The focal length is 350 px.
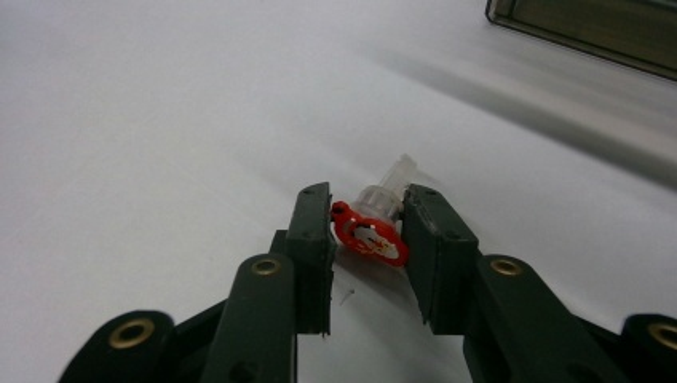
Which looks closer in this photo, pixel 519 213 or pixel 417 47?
pixel 519 213

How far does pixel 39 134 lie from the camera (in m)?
0.163

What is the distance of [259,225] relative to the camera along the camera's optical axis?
0.124 m

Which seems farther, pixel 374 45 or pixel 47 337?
pixel 374 45

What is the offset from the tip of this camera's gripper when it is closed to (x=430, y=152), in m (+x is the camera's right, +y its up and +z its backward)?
(0.025, 0.021, -0.016)

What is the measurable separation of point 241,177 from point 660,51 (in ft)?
0.523

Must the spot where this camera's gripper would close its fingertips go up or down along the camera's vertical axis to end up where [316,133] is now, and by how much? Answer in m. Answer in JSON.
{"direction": "up", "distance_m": 0.030}

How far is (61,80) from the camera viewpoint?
0.593 feet

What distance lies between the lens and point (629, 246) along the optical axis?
103 mm

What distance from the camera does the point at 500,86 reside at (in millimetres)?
139

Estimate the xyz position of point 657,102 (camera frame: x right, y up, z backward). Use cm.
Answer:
(11.6, 3.2, -12.5)

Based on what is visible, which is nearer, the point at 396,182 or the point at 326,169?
the point at 396,182

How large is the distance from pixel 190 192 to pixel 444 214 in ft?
0.325

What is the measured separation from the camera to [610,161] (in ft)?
0.383

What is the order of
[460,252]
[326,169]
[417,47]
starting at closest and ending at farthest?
[460,252] < [326,169] < [417,47]

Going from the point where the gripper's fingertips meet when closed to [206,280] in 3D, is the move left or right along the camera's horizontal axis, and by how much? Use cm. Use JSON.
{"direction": "left", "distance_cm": 5.3}

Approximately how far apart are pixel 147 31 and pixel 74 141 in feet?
0.248

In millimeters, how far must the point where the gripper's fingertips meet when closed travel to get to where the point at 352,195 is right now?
13

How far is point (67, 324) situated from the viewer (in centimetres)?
11.6

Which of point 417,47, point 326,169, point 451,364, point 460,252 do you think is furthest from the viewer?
point 417,47

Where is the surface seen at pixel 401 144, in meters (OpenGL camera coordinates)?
(0.024, 0.018, -0.132)

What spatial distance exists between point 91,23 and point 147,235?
157mm

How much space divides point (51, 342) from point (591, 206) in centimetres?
18.1

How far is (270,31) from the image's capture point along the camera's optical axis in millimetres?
176

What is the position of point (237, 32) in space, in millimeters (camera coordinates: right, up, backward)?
(-52, 82, -179)

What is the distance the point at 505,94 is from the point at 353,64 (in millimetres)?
65

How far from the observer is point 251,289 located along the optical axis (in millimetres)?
60
